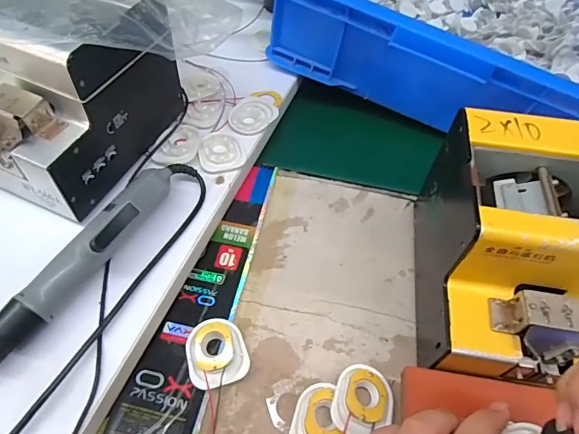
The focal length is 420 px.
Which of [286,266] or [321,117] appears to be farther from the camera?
[321,117]

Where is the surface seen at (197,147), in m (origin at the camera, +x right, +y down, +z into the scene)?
(-0.101, -0.076, 0.459)

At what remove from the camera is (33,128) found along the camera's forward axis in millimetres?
348

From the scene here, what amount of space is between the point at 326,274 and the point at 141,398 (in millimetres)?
196

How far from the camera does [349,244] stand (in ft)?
1.441

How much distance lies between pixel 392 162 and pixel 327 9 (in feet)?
0.763

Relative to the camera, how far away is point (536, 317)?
0.945ft

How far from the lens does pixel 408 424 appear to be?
271mm

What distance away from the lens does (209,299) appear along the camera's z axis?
39.5cm

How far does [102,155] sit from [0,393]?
0.208 metres

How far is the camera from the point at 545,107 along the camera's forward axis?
444mm

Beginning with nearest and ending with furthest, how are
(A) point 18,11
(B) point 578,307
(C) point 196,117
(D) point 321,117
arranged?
(B) point 578,307 → (A) point 18,11 → (C) point 196,117 → (D) point 321,117

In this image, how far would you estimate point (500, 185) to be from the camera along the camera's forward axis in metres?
0.332

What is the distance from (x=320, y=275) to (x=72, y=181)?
242mm

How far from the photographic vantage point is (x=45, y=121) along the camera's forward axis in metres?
0.354

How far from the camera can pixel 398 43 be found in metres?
0.455

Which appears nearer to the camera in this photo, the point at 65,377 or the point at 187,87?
the point at 65,377

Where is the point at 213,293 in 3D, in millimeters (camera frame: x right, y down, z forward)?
(-72, 73, 399)

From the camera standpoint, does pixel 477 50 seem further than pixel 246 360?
Yes

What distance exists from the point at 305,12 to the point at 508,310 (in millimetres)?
375

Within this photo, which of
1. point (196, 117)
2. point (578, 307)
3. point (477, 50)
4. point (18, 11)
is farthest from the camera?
point (196, 117)

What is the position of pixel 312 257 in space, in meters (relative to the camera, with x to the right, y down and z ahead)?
(0.023, 0.041, 0.428)

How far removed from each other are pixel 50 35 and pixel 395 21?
0.327 meters
